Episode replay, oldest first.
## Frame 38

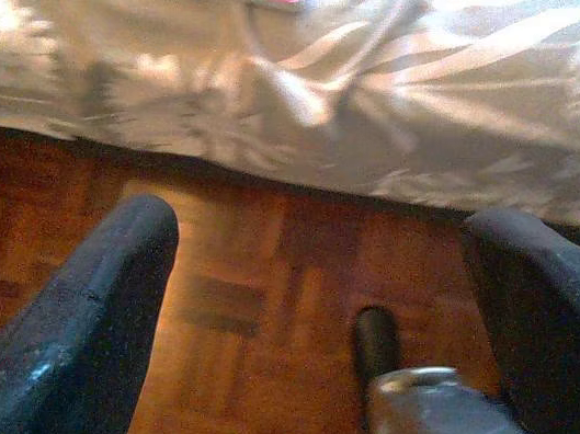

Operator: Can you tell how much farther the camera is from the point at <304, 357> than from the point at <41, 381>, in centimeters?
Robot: 63.7
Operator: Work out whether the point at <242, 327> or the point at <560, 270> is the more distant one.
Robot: point at <242, 327>
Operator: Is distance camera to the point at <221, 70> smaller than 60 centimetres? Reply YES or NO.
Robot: YES.
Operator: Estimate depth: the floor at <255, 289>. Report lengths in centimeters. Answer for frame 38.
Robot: 69.2
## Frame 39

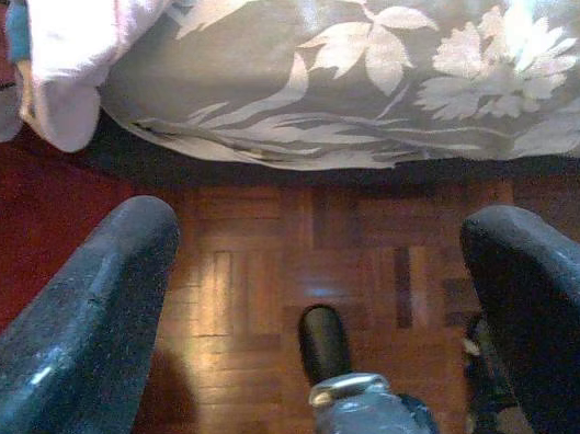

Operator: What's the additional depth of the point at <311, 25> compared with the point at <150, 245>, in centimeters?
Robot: 21.2
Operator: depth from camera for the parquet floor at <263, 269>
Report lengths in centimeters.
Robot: 68.7
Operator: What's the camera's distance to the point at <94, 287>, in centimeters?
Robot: 6.5
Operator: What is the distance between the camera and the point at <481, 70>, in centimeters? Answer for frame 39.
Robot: 32.6
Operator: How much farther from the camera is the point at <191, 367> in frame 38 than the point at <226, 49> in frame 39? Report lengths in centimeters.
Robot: 39.6
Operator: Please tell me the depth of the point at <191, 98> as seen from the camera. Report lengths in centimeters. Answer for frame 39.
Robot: 34.3
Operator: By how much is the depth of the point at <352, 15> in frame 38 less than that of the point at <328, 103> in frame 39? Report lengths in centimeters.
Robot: 7.3
